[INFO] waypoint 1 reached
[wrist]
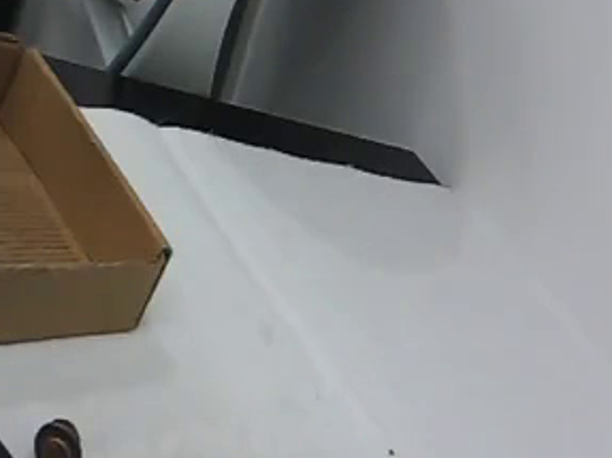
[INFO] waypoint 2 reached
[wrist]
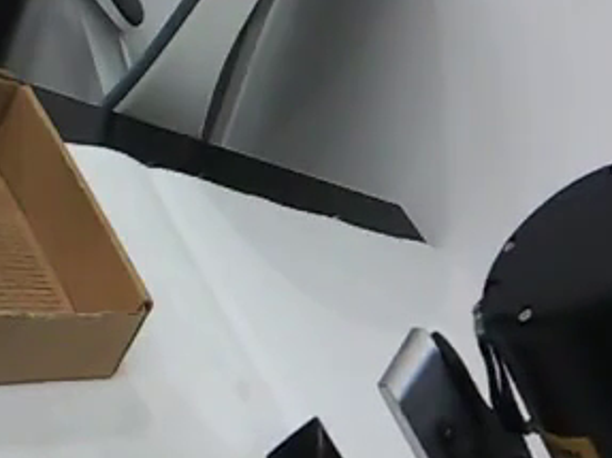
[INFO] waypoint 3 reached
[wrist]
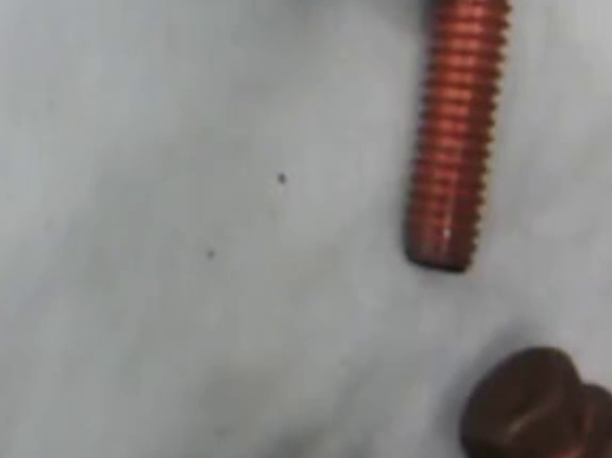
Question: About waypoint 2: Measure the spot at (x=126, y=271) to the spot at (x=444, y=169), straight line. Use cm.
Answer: 41.0 centimeters

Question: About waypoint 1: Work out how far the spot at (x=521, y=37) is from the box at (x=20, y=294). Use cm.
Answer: 48.5 centimeters

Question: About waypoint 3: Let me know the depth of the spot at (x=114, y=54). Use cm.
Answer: 11.4 centimeters

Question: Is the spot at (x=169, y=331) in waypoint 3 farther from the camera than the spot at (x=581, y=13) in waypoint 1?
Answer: no

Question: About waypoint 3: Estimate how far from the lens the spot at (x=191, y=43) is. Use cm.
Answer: 11.5 centimeters

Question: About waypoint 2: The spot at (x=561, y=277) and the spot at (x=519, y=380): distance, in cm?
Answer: 2.7 centimeters

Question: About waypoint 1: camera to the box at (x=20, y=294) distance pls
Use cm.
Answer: 37.3 centimeters

